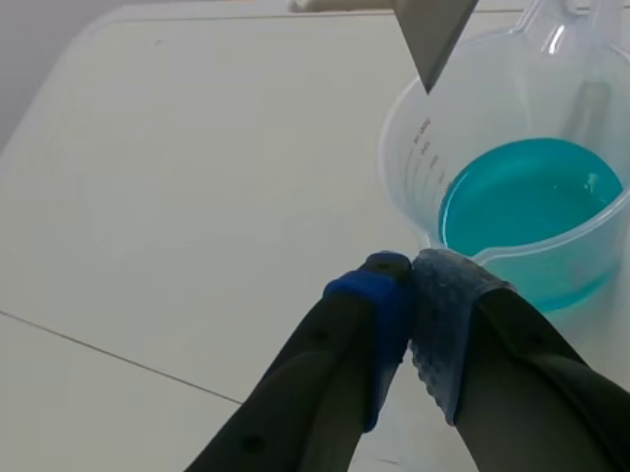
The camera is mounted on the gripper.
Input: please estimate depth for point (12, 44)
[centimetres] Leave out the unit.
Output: 60.2
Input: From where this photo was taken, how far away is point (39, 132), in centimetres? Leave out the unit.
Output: 48.5
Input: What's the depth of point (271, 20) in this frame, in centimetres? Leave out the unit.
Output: 41.6
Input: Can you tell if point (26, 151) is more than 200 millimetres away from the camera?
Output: yes
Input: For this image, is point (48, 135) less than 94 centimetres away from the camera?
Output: yes
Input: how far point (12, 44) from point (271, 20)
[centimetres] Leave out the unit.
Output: 33.3
